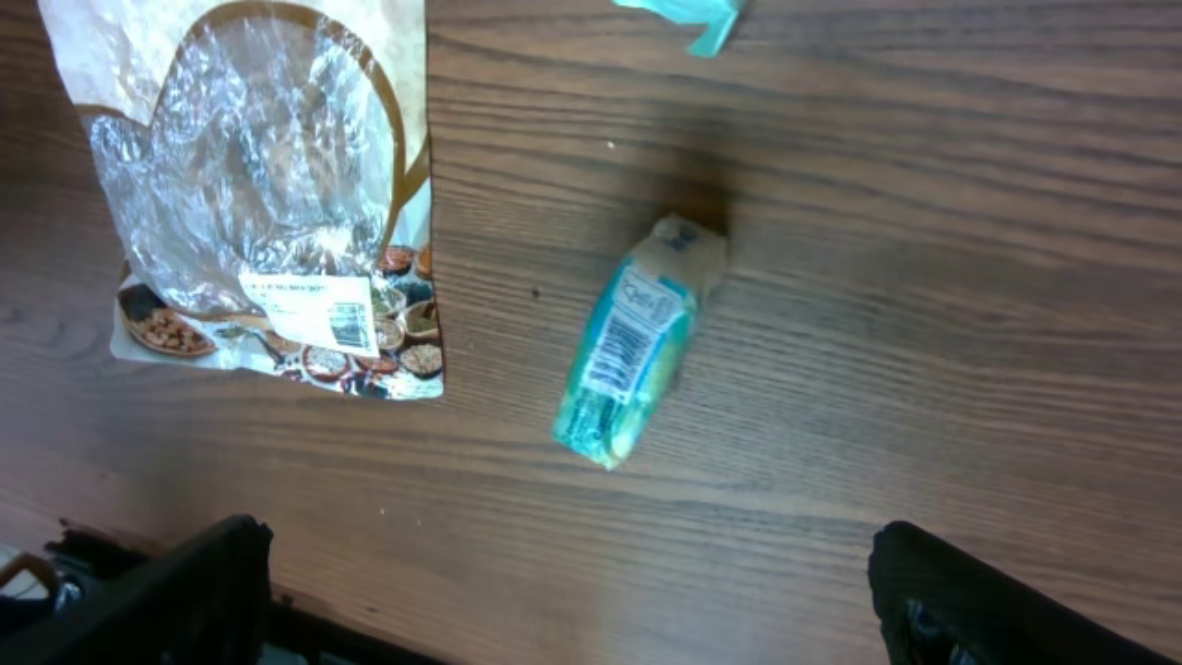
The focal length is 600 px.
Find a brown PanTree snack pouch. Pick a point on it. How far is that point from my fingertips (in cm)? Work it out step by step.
Where the fingertips would meet: pixel (584, 549), depth ≈ 9.5 cm
Brown PanTree snack pouch: pixel (248, 100), depth ≈ 21.1 cm
Forward = object depth - fingertip depth = 21.1 - 9.5 = 11.6 cm
Right of the fingertips ≈ -11.9 cm
Down from the fingertips ≈ -11.6 cm
Straight-line distance = √(forward² + right² + down²) = √(11.6² + (-11.9)² + (-11.6)²) = 20.3 cm
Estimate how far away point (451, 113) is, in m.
0.217
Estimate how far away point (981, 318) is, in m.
0.191
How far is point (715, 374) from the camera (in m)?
0.230
